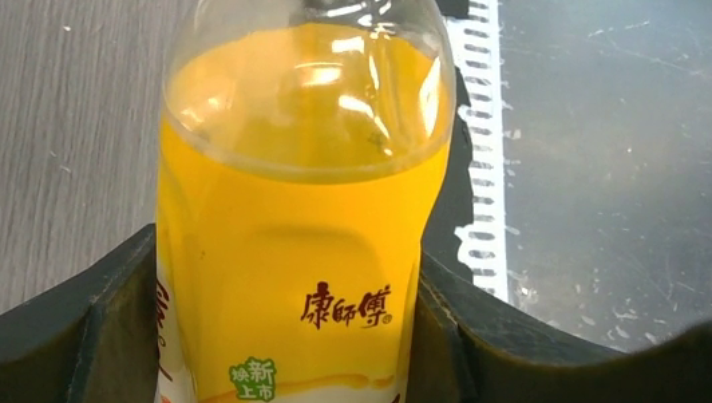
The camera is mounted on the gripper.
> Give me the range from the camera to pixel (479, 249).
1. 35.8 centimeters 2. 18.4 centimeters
1
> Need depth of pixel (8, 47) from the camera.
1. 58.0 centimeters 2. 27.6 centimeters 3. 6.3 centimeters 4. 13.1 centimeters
2
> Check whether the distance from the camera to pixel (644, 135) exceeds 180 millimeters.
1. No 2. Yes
2
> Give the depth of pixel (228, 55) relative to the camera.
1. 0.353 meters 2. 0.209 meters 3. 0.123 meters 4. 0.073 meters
4
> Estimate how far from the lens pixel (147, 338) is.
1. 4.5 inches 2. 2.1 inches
1
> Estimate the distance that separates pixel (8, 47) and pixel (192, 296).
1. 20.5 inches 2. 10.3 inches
2
